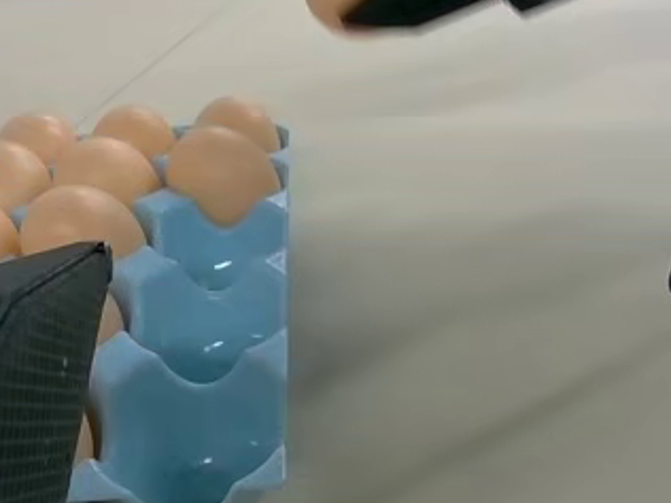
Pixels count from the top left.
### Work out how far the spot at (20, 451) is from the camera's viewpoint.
That's 2.9 inches.

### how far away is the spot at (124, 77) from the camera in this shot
That's 23.4 inches.

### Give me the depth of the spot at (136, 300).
It's about 10.1 inches away.

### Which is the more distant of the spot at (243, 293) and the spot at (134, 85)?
That would be the spot at (134, 85).

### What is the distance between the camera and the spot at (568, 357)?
The camera is 10.6 inches from the spot at (568, 357).

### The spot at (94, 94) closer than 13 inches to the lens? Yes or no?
No

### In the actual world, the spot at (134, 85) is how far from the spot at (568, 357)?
Looks like 15.6 inches.

